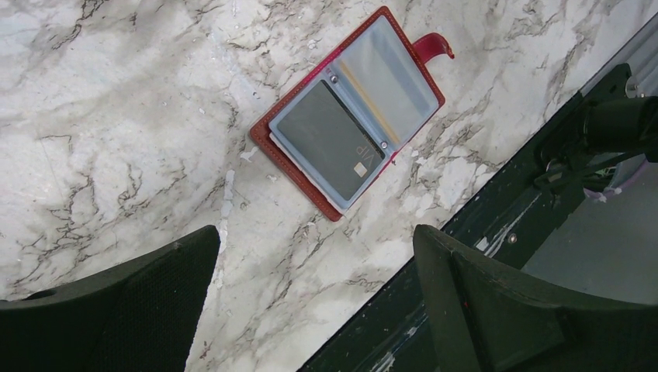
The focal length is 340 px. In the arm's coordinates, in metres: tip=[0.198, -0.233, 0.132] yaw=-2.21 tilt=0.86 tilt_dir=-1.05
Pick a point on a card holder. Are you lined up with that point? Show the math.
Card holder: at (332, 133)
Spot straight below the gripper: (254, 198)
Error right in the image ≈ 0.060 m
Error up in the image ≈ 0.050 m
Image right, in the arm's axes = (cos(yaw), sin(yaw)) = (cos(-2.21), sin(-2.21)) = (-0.597, -0.803)
Image up, in the arm's axes = (-sin(yaw), cos(yaw)) = (0.803, -0.597)
Move = error right × image right + error up × image up = 0.060 × (-0.597, -0.803) + 0.050 × (0.803, -0.597) = (0.004, -0.078) m
Target = tip + move = (0.198, -0.233) + (0.004, -0.078) = (0.202, -0.311) m
Distance to move = √(0.004² + (-0.078)²) = 0.078 m
Lined up (within 0.02 m)? 0.078 ≥ 0.02, so no
